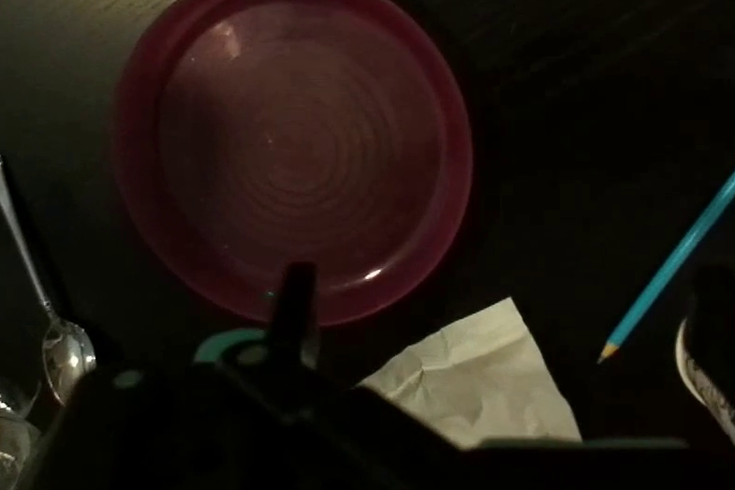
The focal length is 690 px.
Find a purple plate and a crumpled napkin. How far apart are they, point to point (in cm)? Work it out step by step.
Purple plate: at (295, 143), depth ≈ 36.0 cm
Crumpled napkin: at (487, 377), depth ≈ 38.2 cm
Offset across the image ≈ 16.5 cm
Depth offset = 38.2 - 36.0 = 2.2 cm
Distance = sqrt(offset across the image^2 + depth offset^2) = sqrt(16.5^2 + 2.2^2) = 16.6 cm
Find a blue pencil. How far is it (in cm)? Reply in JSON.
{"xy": [711, 218], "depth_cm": 33.7}
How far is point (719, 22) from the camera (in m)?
0.310
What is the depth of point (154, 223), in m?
0.374
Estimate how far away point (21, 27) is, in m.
0.371
